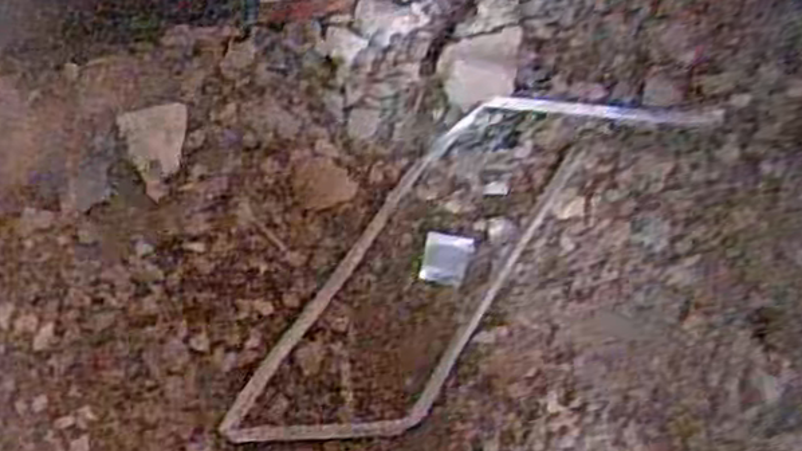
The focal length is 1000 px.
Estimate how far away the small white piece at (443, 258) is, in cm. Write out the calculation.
Edges: (452, 234), (442, 285)
Actual size ≈ 4.3 cm
Apparent size = √((452 - 442)² + (285 - 234)²) = 52 px
Depth = focal length × actual size / apparent size = 1000 × 4.3 / 52 = 82.7 cm
